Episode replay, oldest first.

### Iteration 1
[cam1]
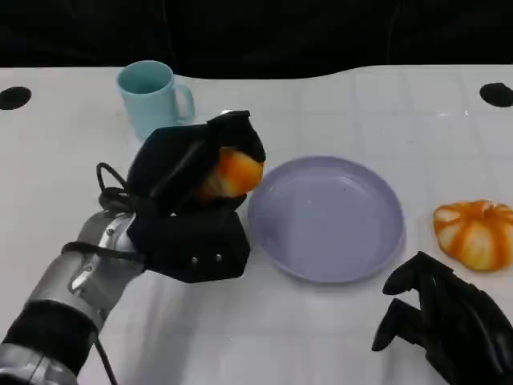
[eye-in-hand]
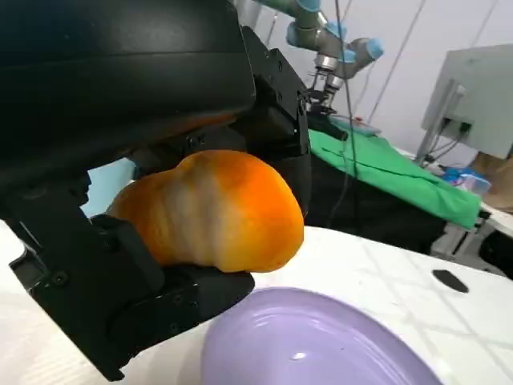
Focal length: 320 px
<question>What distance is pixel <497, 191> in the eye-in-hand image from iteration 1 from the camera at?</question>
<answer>104.9 cm</answer>

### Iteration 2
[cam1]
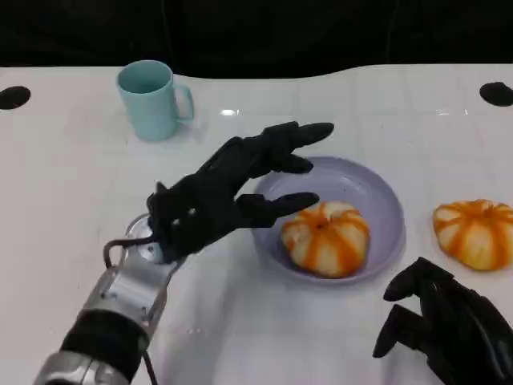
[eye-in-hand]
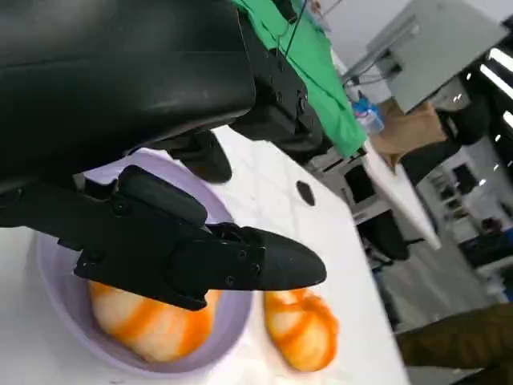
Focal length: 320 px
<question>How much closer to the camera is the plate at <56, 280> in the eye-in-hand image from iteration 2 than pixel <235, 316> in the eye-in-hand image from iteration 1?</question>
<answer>7.1 cm</answer>
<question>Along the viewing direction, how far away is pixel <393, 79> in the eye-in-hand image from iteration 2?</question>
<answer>123.8 cm</answer>
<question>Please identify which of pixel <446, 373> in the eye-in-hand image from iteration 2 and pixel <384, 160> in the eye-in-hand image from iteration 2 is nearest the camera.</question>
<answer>pixel <384, 160> in the eye-in-hand image from iteration 2</answer>
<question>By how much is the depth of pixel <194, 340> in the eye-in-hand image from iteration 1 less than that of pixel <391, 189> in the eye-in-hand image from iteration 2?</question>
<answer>80.0 cm</answer>
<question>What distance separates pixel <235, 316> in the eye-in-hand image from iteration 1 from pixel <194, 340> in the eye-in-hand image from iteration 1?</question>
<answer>3.8 cm</answer>
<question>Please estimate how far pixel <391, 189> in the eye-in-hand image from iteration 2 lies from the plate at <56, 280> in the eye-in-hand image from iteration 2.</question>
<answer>102.9 cm</answer>
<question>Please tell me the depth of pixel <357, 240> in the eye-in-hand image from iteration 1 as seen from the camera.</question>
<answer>56.6 cm</answer>
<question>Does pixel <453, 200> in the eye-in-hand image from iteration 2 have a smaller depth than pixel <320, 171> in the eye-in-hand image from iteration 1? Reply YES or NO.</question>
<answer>NO</answer>
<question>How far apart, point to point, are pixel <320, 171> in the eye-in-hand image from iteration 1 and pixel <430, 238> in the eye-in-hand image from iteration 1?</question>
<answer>33.2 cm</answer>
